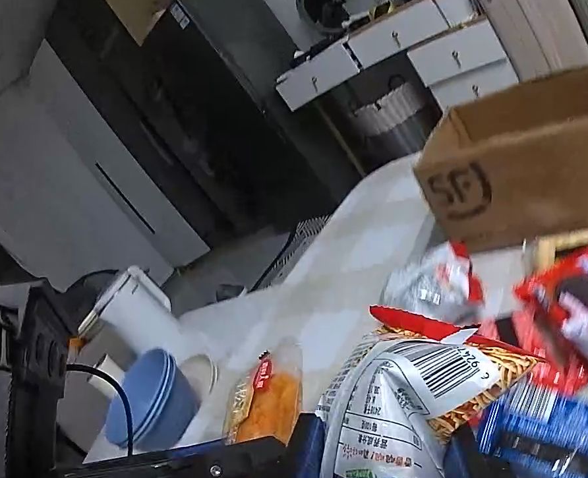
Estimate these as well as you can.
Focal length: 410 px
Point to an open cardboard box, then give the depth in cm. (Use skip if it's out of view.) (547, 175), 26.3 cm
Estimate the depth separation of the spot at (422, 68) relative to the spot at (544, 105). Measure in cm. 111.3 cm
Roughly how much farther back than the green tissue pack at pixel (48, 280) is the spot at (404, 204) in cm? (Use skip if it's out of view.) skip
